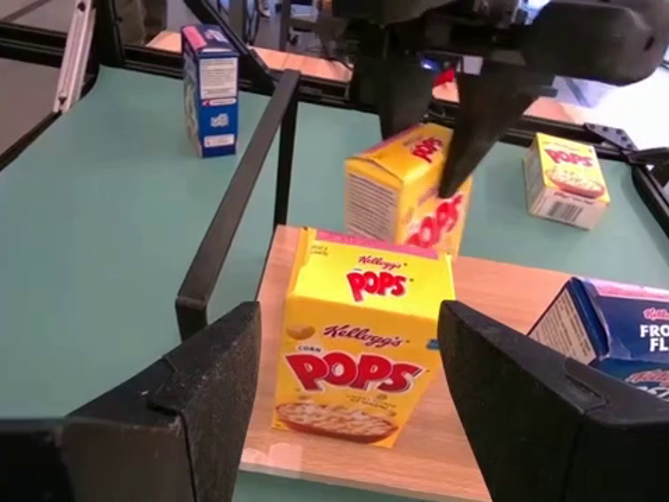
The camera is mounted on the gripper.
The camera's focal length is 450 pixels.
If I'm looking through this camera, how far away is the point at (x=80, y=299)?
The point at (x=80, y=299) is at a depth of 352 mm.

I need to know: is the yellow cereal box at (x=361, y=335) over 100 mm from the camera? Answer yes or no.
yes

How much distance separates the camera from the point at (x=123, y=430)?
In this image, the depth of the point at (x=123, y=430) is roughly 45 mm.

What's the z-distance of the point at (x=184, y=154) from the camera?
The range from the camera to the point at (x=184, y=154) is 507 mm.

